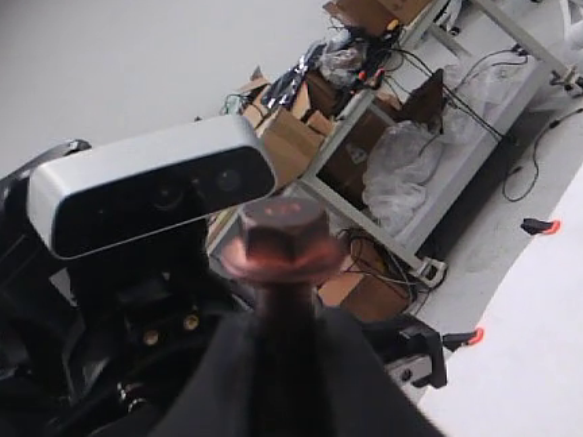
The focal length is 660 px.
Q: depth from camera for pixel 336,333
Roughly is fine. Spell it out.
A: eleven centimetres
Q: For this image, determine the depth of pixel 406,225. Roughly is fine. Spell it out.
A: two hundred fifty-eight centimetres
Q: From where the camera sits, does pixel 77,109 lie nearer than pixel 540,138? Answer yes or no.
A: no
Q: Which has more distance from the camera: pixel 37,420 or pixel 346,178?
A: pixel 346,178
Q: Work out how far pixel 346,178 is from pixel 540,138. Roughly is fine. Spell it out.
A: eighty-four centimetres
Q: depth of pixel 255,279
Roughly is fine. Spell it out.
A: ten centimetres
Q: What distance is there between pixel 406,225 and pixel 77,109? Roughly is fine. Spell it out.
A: two hundred seventeen centimetres
